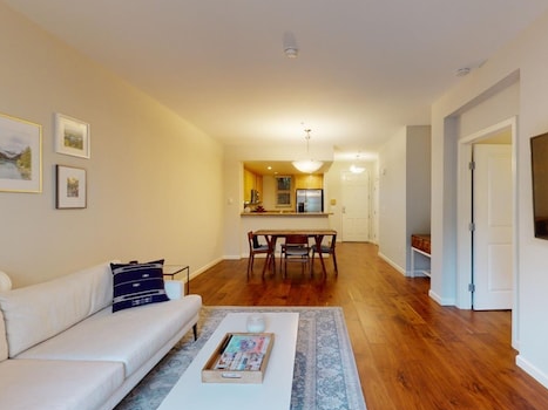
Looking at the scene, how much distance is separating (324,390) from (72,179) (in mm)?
2581

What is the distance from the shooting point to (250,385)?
1.55m

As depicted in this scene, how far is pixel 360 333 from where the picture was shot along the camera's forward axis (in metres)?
2.90

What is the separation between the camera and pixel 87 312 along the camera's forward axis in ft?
7.94

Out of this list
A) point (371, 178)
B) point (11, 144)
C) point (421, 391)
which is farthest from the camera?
point (371, 178)

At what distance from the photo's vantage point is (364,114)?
4.32 meters

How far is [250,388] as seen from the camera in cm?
153

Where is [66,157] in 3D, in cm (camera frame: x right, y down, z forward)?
(-168, -39, 277)

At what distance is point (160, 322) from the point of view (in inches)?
88.9

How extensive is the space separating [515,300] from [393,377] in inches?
51.3

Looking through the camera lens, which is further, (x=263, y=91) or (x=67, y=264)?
(x=263, y=91)

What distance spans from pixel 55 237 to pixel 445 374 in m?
3.16

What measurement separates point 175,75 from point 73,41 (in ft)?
2.74

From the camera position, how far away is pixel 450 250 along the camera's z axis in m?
3.56

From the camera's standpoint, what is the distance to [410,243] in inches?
198

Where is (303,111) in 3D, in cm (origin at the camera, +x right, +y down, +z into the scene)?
(43, -129, 426)

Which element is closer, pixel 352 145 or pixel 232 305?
pixel 232 305

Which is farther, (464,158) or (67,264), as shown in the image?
(464,158)

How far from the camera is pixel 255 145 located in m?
6.93

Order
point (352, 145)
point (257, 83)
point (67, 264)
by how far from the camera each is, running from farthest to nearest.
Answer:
point (352, 145), point (257, 83), point (67, 264)

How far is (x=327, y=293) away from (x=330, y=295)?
0.37 ft

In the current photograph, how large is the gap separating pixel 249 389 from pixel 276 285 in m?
3.20

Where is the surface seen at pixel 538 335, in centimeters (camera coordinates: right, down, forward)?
(189, 94, 201)
